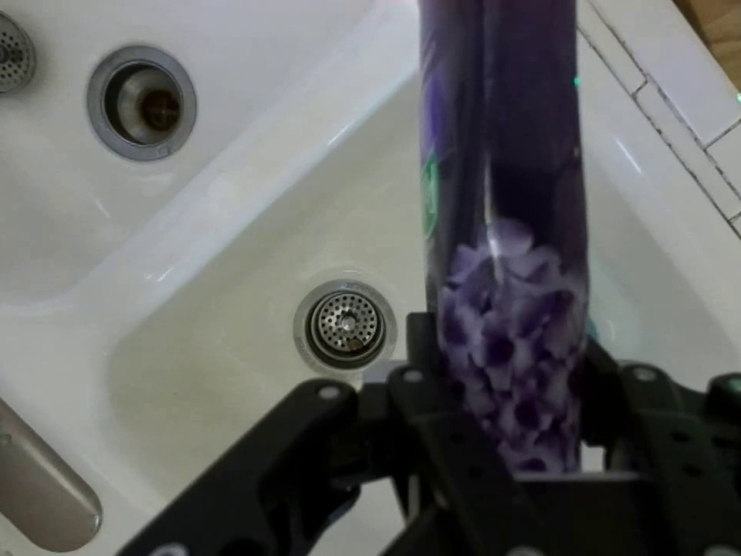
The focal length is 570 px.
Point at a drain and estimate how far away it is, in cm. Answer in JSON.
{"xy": [139, 89], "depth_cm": 58.7}
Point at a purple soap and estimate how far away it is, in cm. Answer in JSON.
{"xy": [502, 176], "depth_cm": 12.5}
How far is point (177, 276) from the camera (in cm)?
44.6
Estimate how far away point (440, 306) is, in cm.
13.6
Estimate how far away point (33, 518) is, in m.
0.430
